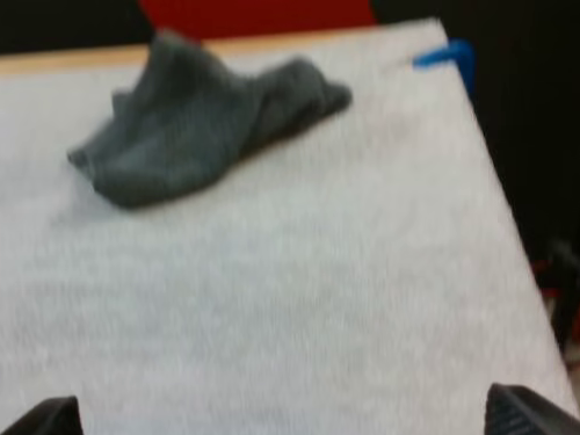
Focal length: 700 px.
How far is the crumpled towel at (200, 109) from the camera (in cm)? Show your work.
Real size ≈ 10.7 cm
Edges: (158, 35), (232, 166)
Size in the image = √((232 - 158)² + (166 - 35)²) = 150 px
Distance from the camera = focal length · real size / size in the image = 700 · 10.7 / 150 = 49.9 cm
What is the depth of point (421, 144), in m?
0.55
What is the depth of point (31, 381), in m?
0.42
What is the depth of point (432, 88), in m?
0.60
